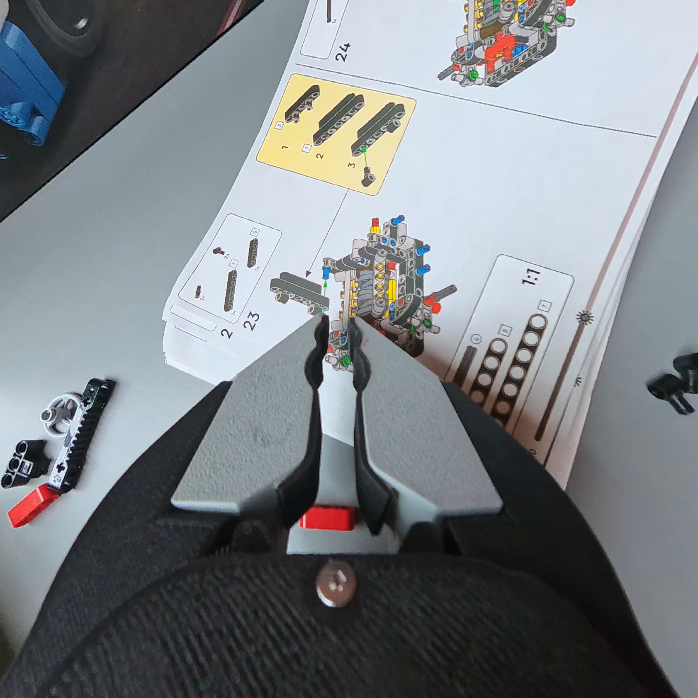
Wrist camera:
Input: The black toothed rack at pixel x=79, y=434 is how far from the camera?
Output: The black toothed rack at pixel x=79, y=434 lies at roughly 161 mm from the camera.
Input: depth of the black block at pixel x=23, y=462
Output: The camera's distance to the black block at pixel x=23, y=462 comes out to 160 mm.
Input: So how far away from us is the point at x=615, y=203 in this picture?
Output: The point at x=615, y=203 sits 149 mm from the camera.
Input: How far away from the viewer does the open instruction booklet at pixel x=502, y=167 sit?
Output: The open instruction booklet at pixel x=502, y=167 is at a depth of 161 mm.
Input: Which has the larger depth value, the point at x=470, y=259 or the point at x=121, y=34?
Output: When the point at x=470, y=259 and the point at x=121, y=34 are compared by camera distance, the farther is the point at x=121, y=34.
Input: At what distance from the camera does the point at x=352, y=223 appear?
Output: The point at x=352, y=223 sits 171 mm from the camera.
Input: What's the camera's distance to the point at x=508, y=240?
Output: The estimated depth of the point at x=508, y=240 from the camera is 156 mm.
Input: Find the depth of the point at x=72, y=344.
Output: In camera coordinates, the point at x=72, y=344 has a depth of 180 mm.
